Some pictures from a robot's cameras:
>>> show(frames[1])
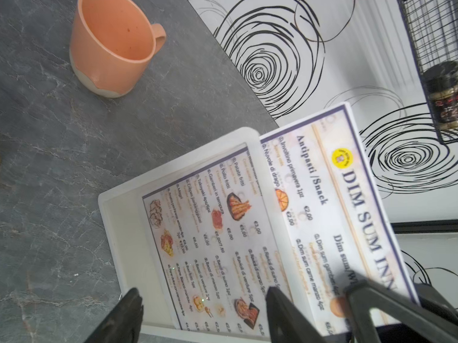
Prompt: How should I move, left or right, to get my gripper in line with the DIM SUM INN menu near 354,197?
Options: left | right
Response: right

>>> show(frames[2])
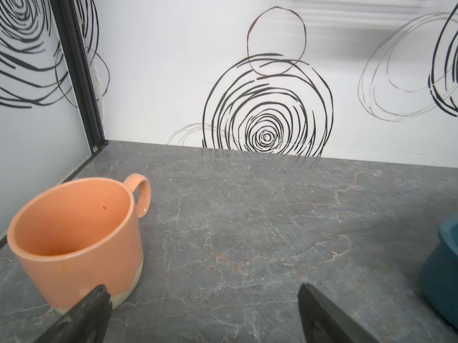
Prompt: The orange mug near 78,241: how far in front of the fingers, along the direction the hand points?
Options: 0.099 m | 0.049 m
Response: 0.099 m

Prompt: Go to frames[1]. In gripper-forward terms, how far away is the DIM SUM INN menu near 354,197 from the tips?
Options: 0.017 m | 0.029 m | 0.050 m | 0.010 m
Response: 0.050 m

